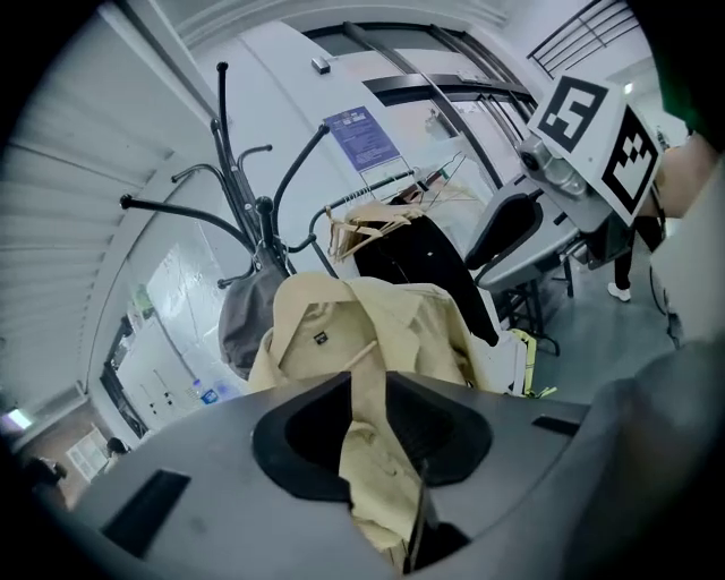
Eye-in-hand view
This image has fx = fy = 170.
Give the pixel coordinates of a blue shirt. This photo doesn't show any blue shirt.
